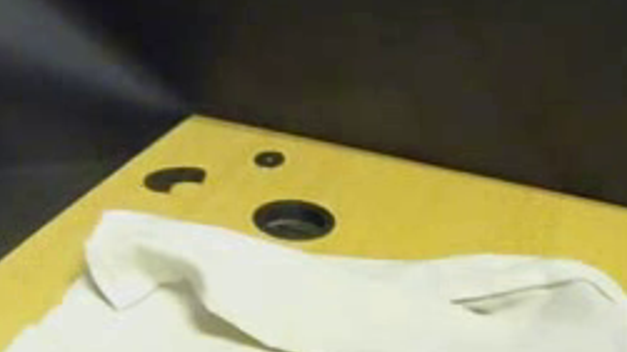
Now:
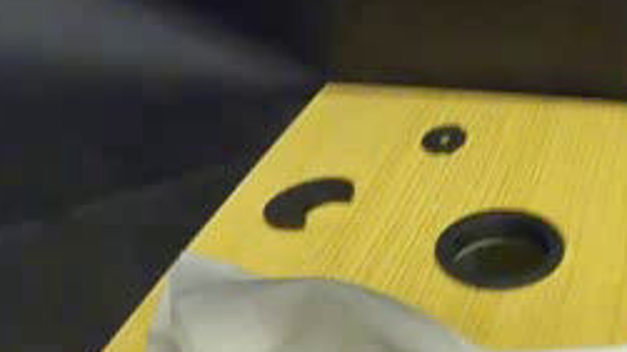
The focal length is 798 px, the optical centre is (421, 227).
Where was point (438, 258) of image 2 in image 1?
[255, 221]
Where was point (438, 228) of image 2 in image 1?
[257, 205]
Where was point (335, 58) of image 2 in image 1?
[204, 98]
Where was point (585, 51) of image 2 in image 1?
[361, 108]
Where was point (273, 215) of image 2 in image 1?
[149, 183]
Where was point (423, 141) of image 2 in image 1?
[255, 157]
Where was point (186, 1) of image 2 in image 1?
[115, 35]
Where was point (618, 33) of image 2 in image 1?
[383, 100]
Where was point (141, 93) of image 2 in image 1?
[65, 92]
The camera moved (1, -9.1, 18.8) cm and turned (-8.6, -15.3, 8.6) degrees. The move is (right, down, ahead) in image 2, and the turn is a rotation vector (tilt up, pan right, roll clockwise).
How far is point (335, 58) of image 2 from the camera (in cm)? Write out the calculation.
Match in image 1: (204, 98)
Lens distortion: too large to triangulate
Estimated depth ≈ 38.8 cm
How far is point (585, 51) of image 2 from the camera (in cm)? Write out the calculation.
Match in image 1: (361, 108)
Lens distortion: too large to triangulate
Estimated depth ≈ 33.6 cm
